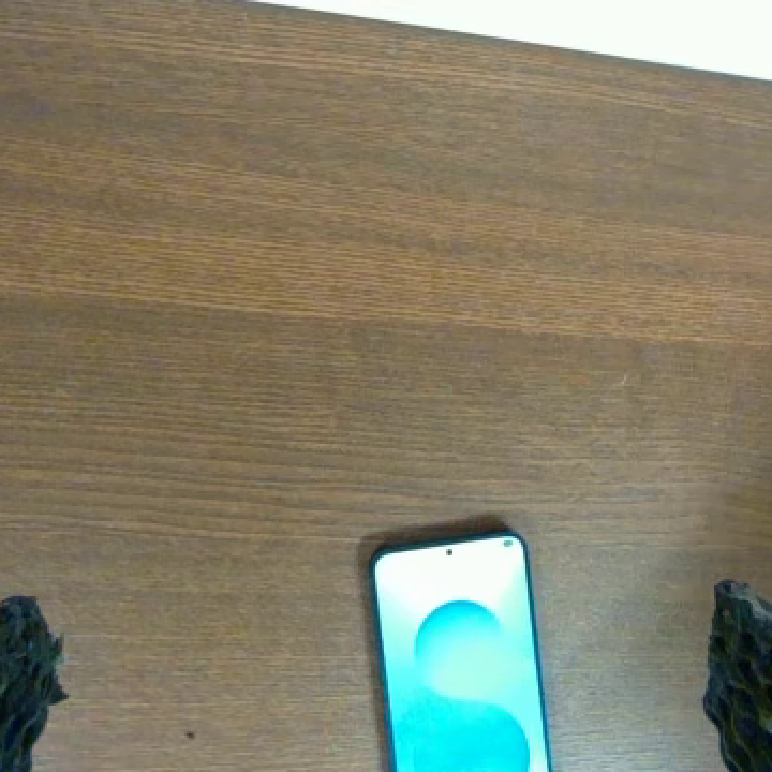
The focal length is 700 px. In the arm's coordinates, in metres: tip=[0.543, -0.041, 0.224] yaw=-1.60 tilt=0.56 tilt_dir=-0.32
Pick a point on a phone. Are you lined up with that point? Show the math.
Phone: pixel (453, 586)
Going straight down, the gripper lands at: (293, 500)
Error right in the picture ~ 0.075 m
Error up in the picture ~ -0.040 m
Picture right, in the arm's axes = (cos(yaw), sin(yaw)) = (cos(-1.60), sin(-1.60)) = (-0.029, -1.000)
Picture up, in the arm's axes = (-sin(yaw), cos(yaw)) = (1.000, -0.029)
Move = error right * picture right + error up * picture up = 0.075 * (-0.029, -1.000) + (-0.040) * (1.000, -0.029) = (-0.042, -0.074) m
Goal = tip + move = (0.543, -0.041) + (-0.042, -0.074) = (0.501, -0.115) m
Length of the move = sqrt((-0.042)**2 + (-0.074)**2) = 0.085 m
Lined up (within 0.02 m)? 0.085 >= 0.02, so no
